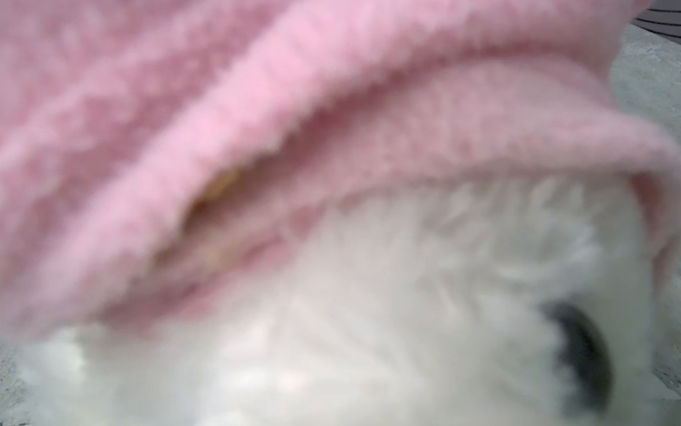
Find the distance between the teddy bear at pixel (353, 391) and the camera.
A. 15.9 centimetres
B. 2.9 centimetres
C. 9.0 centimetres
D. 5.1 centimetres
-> D.
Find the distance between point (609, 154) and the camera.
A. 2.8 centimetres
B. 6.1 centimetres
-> B.
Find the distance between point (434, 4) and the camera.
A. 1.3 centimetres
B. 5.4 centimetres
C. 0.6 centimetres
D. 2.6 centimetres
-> B.
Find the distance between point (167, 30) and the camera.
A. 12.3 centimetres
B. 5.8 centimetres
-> B.
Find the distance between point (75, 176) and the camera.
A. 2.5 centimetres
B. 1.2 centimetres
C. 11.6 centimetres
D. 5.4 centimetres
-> D.
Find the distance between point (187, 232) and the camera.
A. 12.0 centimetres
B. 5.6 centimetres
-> B.
